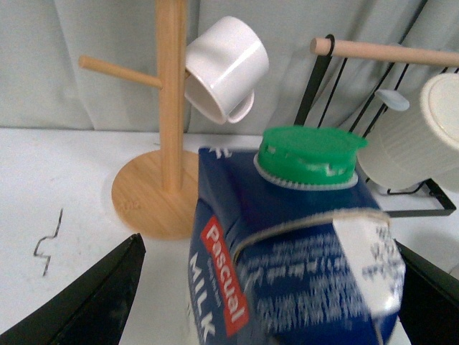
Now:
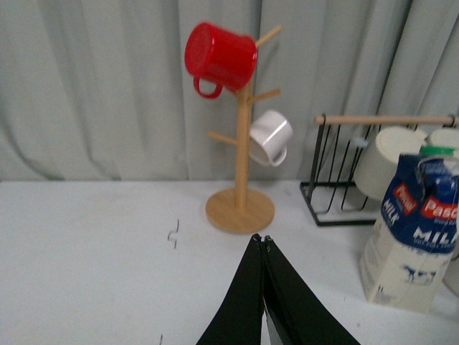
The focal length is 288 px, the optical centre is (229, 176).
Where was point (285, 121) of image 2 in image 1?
[256, 42]
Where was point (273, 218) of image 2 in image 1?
hidden
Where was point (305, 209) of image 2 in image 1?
hidden
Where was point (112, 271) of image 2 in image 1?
out of view
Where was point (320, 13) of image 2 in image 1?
out of view
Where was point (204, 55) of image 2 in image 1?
out of view
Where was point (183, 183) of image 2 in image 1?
[82, 136]
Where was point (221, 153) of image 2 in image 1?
[143, 91]
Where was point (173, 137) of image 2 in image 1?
[45, 56]
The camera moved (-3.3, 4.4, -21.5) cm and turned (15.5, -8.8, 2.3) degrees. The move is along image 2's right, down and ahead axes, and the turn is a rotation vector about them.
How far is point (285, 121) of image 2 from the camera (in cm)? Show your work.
Match in image 1: (256, 42)
Lens distortion: small
With the camera's turn undone = (256, 42) rotated by (-15.5, 8.8, -2.3) degrees = (294, 124)
Shift in x = 294 − 285 = 9 px, too small to triangulate
Estimated depth ≈ 46.5 cm
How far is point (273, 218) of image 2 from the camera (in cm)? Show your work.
Match in image 1: hidden, so can't triangulate
Estimated depth ≈ 51.5 cm
